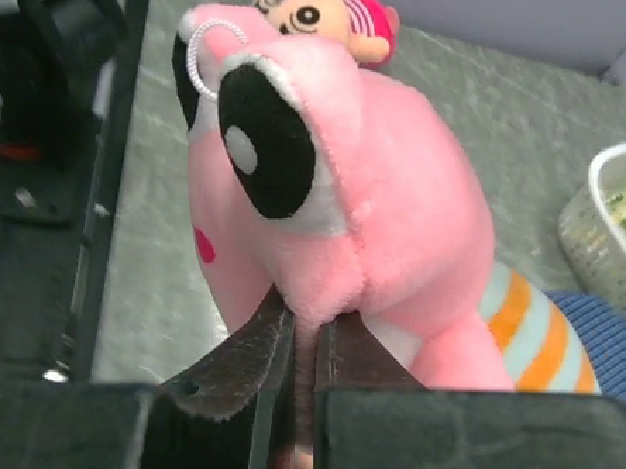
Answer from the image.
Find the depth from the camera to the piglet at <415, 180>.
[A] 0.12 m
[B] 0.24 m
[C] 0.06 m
[A] 0.12 m
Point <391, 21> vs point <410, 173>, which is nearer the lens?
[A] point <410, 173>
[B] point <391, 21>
[A] point <410, 173>
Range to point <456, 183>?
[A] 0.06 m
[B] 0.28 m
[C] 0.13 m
[C] 0.13 m
